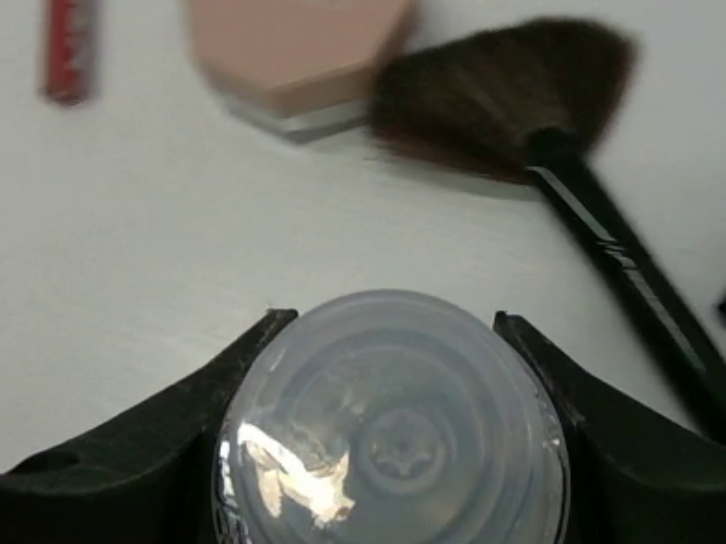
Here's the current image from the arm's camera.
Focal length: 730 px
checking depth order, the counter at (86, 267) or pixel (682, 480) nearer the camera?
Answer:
Checking the counter at (86, 267) against pixel (682, 480), the one with less depth is pixel (682, 480).
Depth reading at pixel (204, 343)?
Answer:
Relative to the camera, pixel (204, 343) sits at a depth of 20.4 centimetres.
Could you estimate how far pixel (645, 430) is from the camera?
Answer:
The camera sees pixel (645, 430) at a depth of 8.4 centimetres.
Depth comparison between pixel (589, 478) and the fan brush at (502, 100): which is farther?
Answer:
Of pixel (589, 478) and the fan brush at (502, 100), the one sitting further away is the fan brush at (502, 100).
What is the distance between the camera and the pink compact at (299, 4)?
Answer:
Relative to the camera, the pink compact at (299, 4) sits at a depth of 20.0 centimetres.
